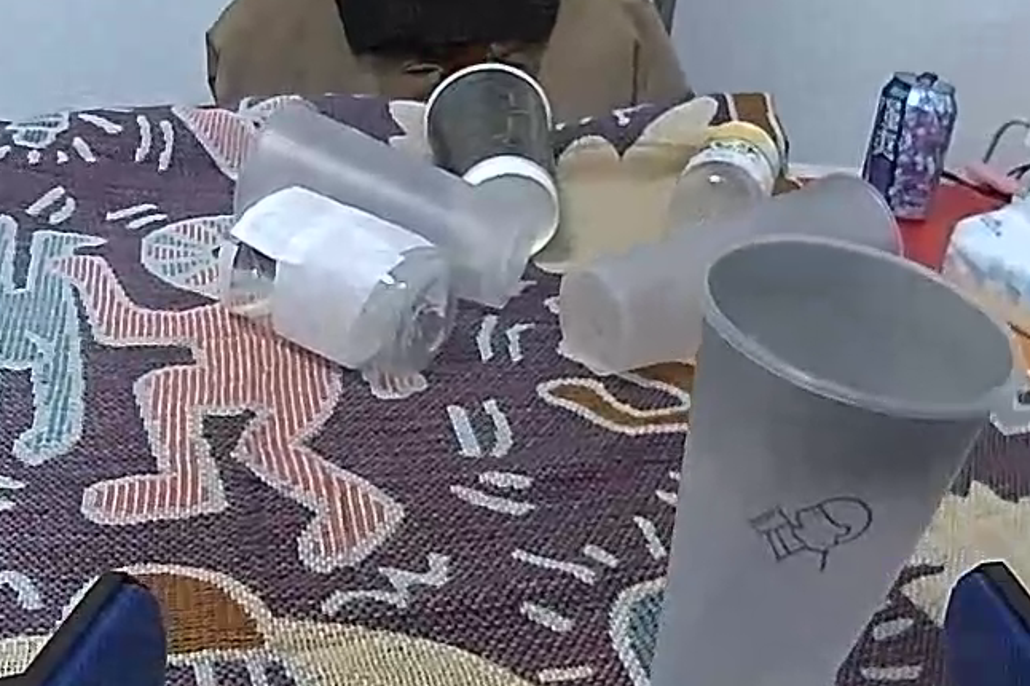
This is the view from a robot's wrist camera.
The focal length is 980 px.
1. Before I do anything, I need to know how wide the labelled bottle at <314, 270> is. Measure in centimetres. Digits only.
7
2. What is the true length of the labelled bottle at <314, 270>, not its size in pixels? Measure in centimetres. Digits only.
11
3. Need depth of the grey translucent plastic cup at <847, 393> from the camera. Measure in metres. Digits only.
0.21
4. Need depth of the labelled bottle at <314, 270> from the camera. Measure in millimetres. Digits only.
438
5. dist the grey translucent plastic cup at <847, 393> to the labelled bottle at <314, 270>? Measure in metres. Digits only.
0.29
